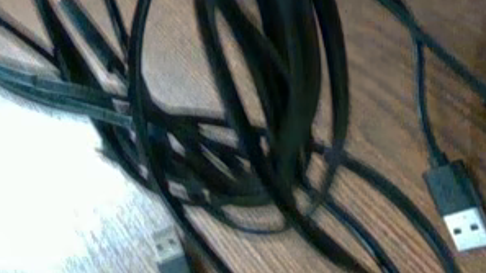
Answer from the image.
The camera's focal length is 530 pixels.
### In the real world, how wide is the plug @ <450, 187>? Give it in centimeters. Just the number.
1.4

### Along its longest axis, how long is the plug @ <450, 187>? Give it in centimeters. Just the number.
2.9

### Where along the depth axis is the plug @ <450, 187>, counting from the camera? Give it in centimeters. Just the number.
18.1

